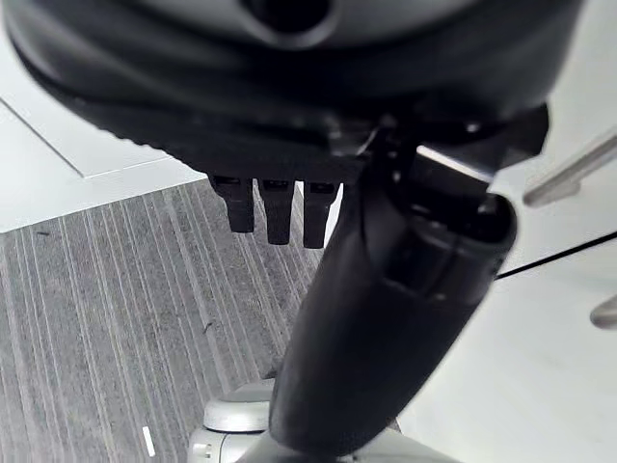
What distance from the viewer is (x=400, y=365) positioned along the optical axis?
0.063 metres

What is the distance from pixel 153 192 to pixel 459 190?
0.811 m

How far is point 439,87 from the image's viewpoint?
4.8 cm

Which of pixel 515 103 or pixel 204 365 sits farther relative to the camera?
pixel 204 365

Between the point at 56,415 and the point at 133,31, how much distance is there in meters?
0.779

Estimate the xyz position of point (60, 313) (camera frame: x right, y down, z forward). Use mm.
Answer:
(-552, 152, 616)

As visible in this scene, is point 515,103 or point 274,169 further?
point 274,169

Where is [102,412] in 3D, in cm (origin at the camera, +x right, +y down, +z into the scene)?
(-42.5, 33.1, 56.6)

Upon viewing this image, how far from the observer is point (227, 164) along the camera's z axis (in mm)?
74

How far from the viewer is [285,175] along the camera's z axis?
3.13 inches

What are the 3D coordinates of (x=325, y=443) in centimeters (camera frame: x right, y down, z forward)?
(0.1, 5.2, 7.6)

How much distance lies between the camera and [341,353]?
6.5cm

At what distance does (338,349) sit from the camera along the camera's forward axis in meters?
0.065

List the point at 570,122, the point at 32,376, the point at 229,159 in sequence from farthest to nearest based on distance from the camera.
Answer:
the point at 32,376 > the point at 570,122 > the point at 229,159

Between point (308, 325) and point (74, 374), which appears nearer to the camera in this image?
point (308, 325)

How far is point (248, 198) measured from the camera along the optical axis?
0.131 metres

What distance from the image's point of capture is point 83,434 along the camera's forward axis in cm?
54.4

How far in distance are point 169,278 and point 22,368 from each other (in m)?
0.306

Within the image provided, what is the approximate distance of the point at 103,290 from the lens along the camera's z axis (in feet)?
2.103

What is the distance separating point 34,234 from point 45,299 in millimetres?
158

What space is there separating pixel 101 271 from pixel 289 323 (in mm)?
434

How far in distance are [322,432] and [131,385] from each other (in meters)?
0.686

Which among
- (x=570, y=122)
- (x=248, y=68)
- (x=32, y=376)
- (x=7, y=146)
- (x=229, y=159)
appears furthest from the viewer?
(x=32, y=376)
